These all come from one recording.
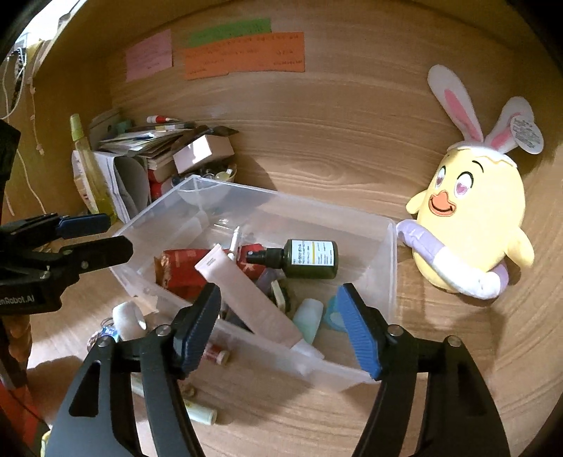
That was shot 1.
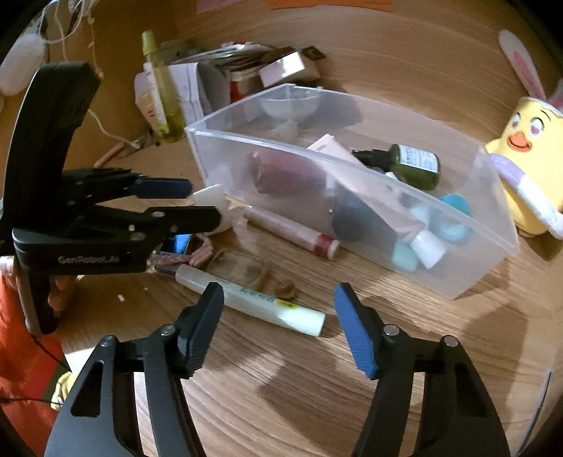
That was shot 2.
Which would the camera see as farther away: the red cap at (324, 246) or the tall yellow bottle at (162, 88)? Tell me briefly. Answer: That's the tall yellow bottle.
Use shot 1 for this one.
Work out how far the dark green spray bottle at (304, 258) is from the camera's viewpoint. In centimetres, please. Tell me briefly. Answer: The depth is 20.8 centimeters.
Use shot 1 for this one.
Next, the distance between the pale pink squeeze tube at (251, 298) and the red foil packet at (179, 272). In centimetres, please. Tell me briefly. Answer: roughly 8.5 centimeters
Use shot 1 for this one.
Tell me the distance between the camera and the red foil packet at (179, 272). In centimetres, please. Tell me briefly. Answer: I'd say 20.6 centimeters.
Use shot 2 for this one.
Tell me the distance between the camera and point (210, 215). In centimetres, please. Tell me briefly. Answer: 14.5 centimeters or so.
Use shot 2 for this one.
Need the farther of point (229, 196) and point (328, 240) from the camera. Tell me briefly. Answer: Point (229, 196), by depth.
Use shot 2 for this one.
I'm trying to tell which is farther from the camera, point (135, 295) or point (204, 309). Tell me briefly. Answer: My answer is point (135, 295).
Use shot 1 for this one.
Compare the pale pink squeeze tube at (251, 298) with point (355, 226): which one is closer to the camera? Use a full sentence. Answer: The pale pink squeeze tube at (251, 298) is nearer the lens.
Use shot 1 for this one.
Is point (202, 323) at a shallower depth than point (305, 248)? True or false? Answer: True
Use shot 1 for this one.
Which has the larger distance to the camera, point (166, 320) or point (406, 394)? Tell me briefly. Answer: It would be point (166, 320).
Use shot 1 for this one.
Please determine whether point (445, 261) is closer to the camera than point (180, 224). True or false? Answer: True
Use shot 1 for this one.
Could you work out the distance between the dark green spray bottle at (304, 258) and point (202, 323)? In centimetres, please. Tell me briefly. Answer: approx 13.9 centimeters
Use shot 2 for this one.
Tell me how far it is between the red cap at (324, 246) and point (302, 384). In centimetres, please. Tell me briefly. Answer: Straight line: 9.4 centimeters.
